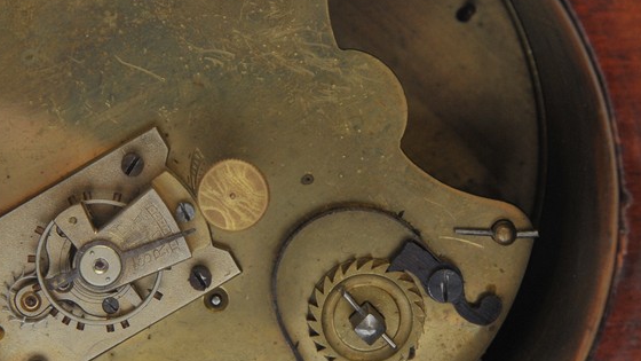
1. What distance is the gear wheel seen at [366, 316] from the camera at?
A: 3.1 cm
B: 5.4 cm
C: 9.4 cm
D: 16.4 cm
D
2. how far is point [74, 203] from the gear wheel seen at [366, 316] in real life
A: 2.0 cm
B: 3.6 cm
B
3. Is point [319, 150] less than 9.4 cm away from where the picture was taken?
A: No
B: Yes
A
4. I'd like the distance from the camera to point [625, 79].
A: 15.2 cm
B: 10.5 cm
A
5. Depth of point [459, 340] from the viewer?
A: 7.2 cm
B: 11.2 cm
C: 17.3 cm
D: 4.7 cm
C
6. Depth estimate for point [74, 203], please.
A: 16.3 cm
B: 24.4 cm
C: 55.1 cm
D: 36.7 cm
A
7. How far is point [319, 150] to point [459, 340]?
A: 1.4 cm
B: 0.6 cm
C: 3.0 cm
C
